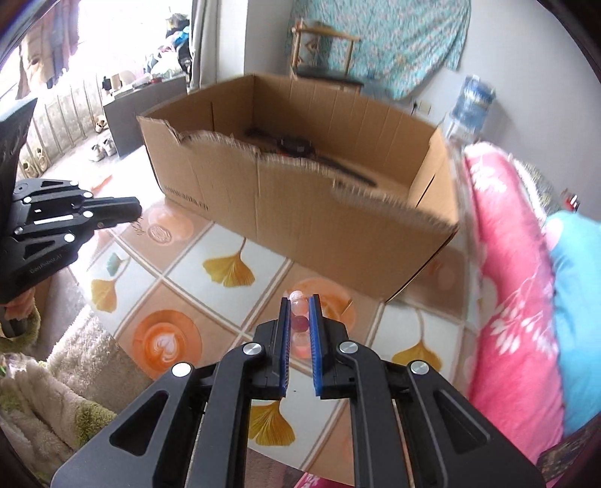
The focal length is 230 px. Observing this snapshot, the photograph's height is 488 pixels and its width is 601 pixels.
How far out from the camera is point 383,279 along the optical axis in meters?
0.18

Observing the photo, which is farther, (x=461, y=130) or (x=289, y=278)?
(x=461, y=130)

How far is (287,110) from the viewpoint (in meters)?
0.32

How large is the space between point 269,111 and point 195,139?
0.750 ft

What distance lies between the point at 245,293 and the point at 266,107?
302 mm

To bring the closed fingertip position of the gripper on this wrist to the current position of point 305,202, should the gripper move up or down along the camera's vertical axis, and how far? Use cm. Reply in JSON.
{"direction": "up", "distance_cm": 6.9}

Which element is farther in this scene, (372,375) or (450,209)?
(450,209)

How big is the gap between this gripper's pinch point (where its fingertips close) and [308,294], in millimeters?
78

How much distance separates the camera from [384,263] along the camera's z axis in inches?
6.57

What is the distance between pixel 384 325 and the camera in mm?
194

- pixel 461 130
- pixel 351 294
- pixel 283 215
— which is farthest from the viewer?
pixel 461 130

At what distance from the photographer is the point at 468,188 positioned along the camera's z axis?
0.36m

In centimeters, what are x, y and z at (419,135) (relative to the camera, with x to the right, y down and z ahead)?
(16.6, -15.6, 25.8)

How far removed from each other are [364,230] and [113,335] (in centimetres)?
23.7

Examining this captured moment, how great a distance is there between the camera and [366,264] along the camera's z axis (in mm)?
178

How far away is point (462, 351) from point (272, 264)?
0.709 feet

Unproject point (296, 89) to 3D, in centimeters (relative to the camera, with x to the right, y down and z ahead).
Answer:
(-0.2, -24.1, 28.9)

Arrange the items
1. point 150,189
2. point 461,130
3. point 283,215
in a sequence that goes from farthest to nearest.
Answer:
1. point 461,130
2. point 150,189
3. point 283,215

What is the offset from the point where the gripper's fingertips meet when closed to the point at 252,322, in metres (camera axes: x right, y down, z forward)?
(-0.040, 0.026, 0.057)

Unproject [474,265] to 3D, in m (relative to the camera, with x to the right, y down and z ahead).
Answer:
(0.233, 0.023, 0.238)

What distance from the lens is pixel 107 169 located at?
3.321 ft

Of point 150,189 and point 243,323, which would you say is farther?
point 150,189

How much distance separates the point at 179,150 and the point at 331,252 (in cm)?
16.3

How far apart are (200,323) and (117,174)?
1.005 ft

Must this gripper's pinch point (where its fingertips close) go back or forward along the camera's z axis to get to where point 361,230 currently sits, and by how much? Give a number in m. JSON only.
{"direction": "forward", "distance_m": 0.024}

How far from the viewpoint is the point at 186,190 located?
22.3cm

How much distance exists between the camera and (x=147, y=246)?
0.22 m
